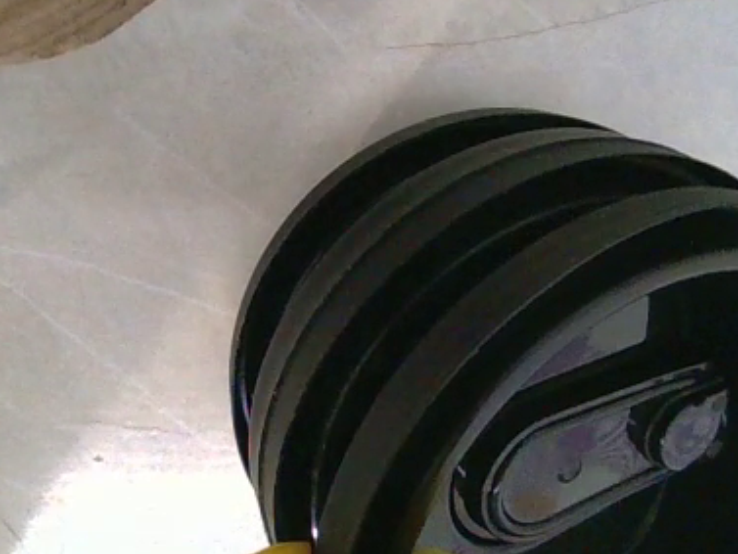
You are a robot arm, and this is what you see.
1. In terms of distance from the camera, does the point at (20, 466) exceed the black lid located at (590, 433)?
Yes.
